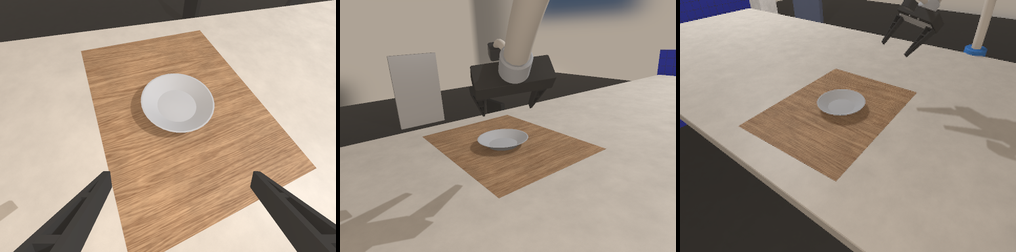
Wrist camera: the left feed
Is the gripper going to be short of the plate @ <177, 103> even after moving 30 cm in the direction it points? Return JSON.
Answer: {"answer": false}
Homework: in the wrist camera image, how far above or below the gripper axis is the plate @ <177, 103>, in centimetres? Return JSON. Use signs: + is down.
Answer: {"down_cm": -1.4}
